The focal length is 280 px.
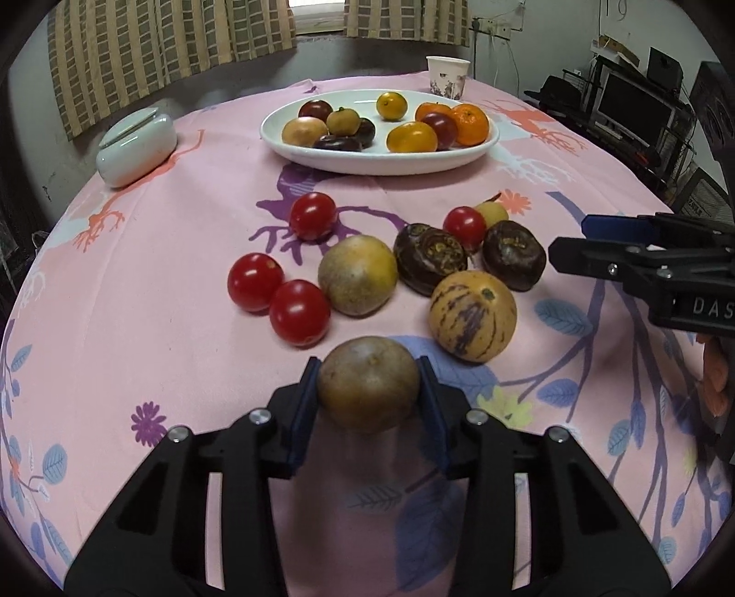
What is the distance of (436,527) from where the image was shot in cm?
8.1

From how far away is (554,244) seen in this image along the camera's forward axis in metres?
0.117

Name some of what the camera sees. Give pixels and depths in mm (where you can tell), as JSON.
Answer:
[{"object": "yellow-green fruit", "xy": [359, 274], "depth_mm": 129}, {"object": "paper cup", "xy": [447, 76], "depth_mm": 337}, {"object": "white lidded jar", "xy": [138, 147]}, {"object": "striped yellow fruit", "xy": [473, 317], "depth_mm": 106}, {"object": "round brown fruit", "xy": [368, 384], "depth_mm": 93}, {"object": "white oval plate", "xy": [381, 163], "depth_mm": 189}]

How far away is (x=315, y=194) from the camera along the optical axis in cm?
16.8

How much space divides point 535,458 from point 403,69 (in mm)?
1213

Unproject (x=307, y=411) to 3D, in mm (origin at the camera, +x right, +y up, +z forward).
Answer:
(-20, -40, 87)

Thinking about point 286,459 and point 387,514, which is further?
point 387,514

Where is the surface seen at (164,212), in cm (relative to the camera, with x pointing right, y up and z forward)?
(-19.0, 7.4, 20.7)

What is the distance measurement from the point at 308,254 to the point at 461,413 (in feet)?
0.422

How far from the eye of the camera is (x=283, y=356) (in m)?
0.131

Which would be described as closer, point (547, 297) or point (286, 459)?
point (286, 459)

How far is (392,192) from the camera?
0.209 meters

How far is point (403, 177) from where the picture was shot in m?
0.222

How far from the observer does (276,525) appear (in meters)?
0.081

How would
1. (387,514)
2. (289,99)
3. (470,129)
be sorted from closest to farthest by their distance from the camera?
(387,514) → (470,129) → (289,99)

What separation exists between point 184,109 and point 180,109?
0.062 feet

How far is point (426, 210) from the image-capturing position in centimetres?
19.6
